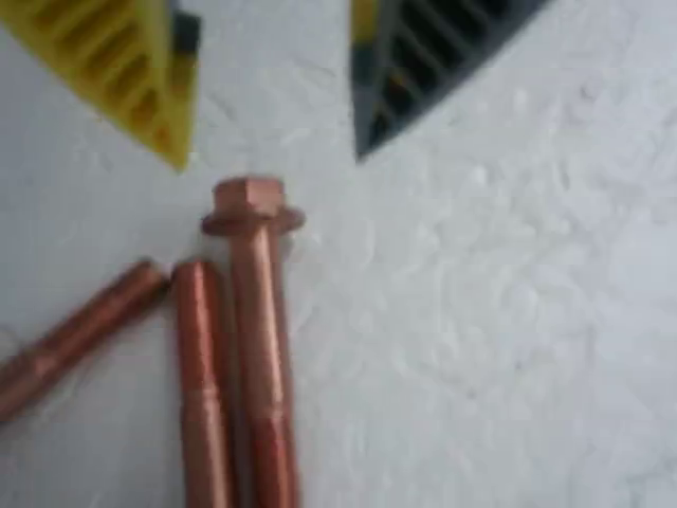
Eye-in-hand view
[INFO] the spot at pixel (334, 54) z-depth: 0.18 m.
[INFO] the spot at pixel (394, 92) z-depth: 0.08 m.
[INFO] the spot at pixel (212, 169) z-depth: 0.19 m.
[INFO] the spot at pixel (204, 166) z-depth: 0.19 m.
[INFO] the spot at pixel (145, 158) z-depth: 0.19 m.
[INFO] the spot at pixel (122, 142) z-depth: 0.19 m.
